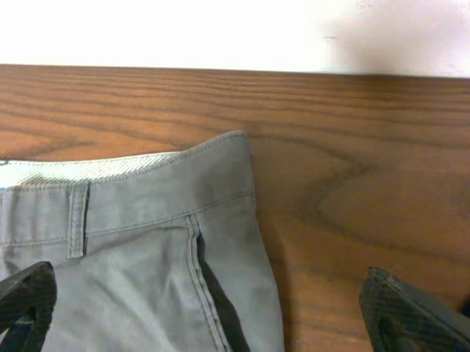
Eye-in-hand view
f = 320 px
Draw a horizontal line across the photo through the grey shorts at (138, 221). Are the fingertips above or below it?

Below

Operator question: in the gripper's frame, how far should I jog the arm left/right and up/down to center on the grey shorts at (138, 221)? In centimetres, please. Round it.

Left by 4 centimetres, down by 4 centimetres

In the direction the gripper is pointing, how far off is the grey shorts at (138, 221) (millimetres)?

98 millimetres

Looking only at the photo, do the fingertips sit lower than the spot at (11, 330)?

No

